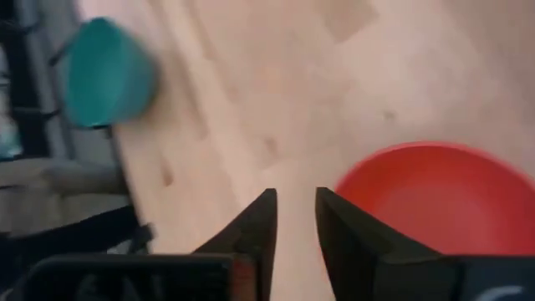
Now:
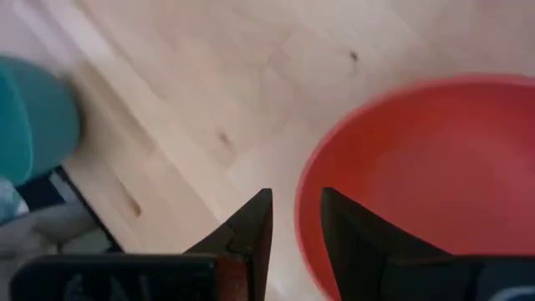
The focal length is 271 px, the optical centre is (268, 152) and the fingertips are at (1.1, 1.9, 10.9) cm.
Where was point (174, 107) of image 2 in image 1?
[238, 109]
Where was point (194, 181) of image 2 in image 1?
[232, 170]
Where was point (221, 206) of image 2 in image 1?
[247, 197]
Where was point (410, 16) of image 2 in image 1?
[436, 99]
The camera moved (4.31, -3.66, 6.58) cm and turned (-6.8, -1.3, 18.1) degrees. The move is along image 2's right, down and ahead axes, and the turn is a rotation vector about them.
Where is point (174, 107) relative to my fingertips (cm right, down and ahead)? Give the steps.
Match in image 1: (238, 109)
Lens distortion: small
With the camera's turn undone = (238, 109) rotated by (6.8, 1.3, -18.1) degrees = (226, 87)
Disparity in x = 226 - 174 = 52 px
Pixels from centre = 226 - 268 = -42 px
Depth = (focal length · move right - pixels from centre · move ahead) / disparity = (271 · 4.31 - (-42) · 6.58) / 52 = (1168.01 - (-276.36)) / 52 = 1444.37 / 52 = 27.8 cm
Right of the camera = (x - centre x) · depth / focal length = (174 - 268) · 27.8 / 271 = -9.6 cm
Down from the camera = (y - centre y) · depth / focal length = (107 - 152) · 27.8 / 271 = -4.6 cm
From the fingertips = (right, down, depth) - fingertips = (-9.6, -4.6, 27.8) - (1.1, 1.9, 10.9) = (-10.7, -6.5, 16.9) cm
Between the fingers? no
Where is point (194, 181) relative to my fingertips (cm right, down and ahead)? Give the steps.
Match in image 1: (232, 170)
Lens distortion: small
With the camera's turn undone = (232, 170) rotated by (6.8, 1.3, -18.1) degrees = (241, 148)
Disparity in x = 241 - 194 = 47 px
Pixels from centre = 241 - 268 = -27 px
Depth = (focal length · move right - pixels from centre · move ahead) / disparity = (271 · 4.31 - (-27) · 6.58) / 47 = (1168.01 - (-177.66)) / 47 = 1345.67 / 47 = 28.6 cm
Right of the camera = (x - centre x) · depth / focal length = (194 - 268) · 28.6 / 271 = -7.8 cm
Down from the camera = (y - centre y) · depth / focal length = (181 - 152) · 28.6 / 271 = 3.1 cm
From the fingertips = (right, down, depth) - fingertips = (-7.8, 3.1, 28.6) - (1.1, 1.9, 10.9) = (-8.9, 1.2, 17.7) cm
Between the fingers? no
